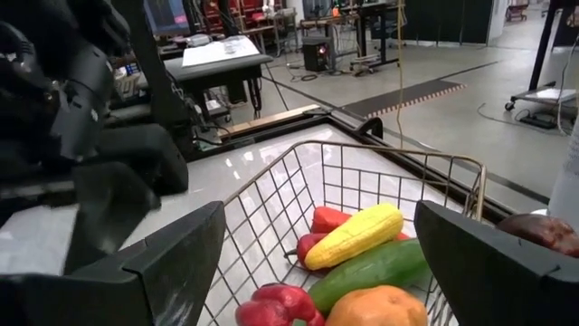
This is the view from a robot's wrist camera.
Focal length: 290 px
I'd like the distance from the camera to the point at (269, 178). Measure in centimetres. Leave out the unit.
57
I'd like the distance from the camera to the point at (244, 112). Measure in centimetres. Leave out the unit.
341
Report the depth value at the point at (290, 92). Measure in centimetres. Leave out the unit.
404
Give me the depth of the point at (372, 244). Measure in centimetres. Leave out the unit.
31
